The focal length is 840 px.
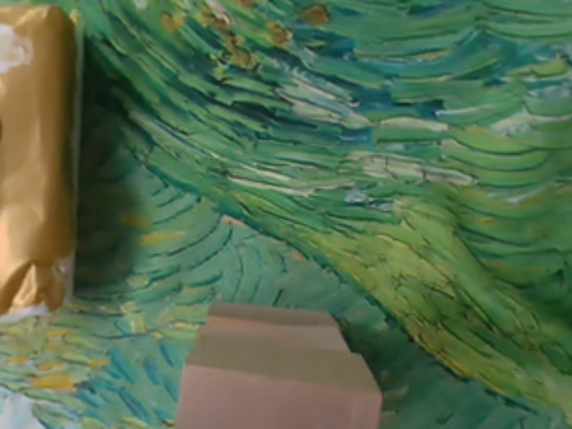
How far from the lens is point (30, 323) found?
0.41 meters

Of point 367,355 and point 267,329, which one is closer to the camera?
point 267,329

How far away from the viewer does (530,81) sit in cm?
42.1

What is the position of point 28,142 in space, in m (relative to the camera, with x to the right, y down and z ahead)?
(-0.110, -0.031, 0.359)

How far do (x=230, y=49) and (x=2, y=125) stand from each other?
0.12m

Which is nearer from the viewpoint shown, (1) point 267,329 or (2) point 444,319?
(1) point 267,329

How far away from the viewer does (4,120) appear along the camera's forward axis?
0.36 metres

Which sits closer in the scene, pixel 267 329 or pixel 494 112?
pixel 267 329

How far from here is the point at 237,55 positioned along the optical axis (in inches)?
16.41

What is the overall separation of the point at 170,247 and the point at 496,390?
0.587ft

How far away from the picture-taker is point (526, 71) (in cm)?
42.1

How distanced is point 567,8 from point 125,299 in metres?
0.26

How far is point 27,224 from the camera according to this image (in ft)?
1.18

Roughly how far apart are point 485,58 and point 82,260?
0.22 meters

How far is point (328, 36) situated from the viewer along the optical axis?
41.9 centimetres

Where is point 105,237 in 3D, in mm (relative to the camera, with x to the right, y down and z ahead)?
(-89, 12, 415)

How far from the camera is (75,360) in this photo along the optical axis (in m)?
0.42

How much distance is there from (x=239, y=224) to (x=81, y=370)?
107 millimetres

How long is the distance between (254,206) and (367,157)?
0.06 m

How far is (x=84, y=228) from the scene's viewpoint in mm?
415

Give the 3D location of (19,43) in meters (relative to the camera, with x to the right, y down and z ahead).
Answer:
(-0.113, -0.072, 0.356)
